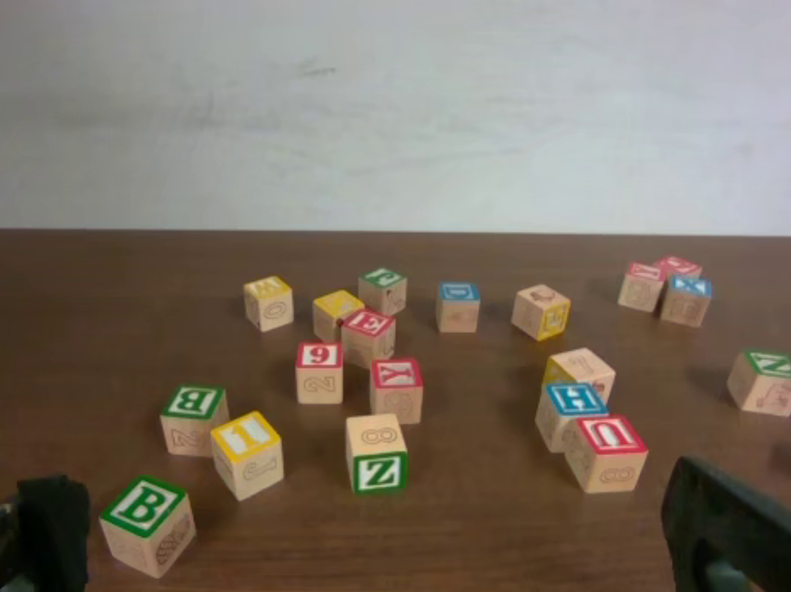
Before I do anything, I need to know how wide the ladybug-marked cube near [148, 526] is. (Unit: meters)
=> The ladybug-marked cube near [148, 526]: about 0.044 meters.
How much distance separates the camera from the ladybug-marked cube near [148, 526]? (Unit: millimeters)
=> The ladybug-marked cube near [148, 526] sits about 251 millimeters away.
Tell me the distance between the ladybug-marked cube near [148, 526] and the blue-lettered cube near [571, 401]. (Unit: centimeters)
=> I get 24.1 centimeters.
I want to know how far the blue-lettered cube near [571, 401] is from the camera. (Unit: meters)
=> That's 0.330 meters.
